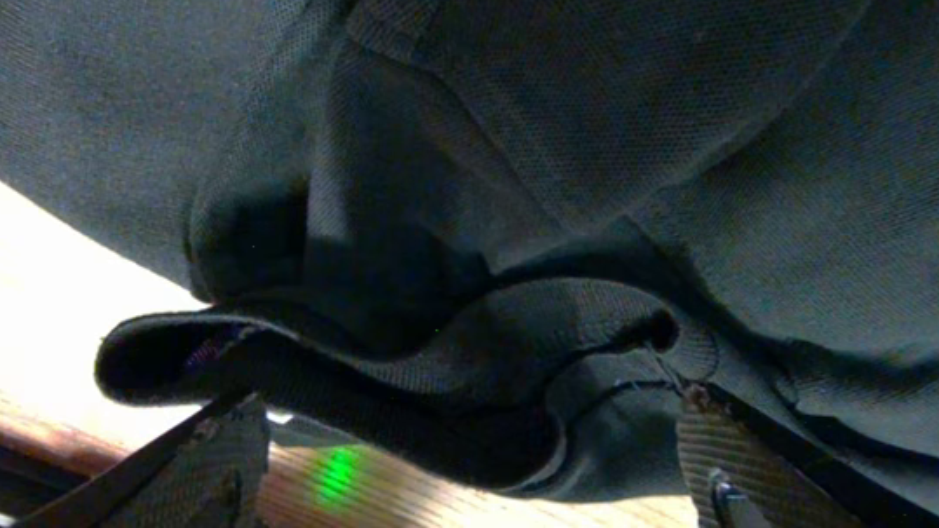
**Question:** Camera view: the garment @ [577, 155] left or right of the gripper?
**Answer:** right

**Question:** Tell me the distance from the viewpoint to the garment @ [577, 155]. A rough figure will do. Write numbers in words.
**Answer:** ten centimetres

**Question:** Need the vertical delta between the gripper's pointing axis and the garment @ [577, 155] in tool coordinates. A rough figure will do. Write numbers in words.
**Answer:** up four centimetres

